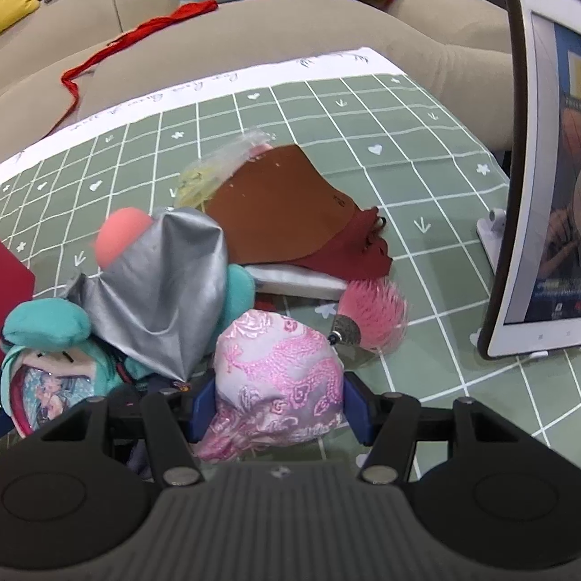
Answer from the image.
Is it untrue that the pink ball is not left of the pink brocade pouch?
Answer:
Yes
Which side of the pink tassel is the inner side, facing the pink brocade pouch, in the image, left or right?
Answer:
Left
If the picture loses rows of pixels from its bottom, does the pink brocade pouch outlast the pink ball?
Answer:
No
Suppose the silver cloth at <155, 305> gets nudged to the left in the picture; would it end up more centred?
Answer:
No
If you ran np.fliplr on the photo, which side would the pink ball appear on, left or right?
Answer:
Right
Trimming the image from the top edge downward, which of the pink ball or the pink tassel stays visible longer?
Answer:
The pink tassel
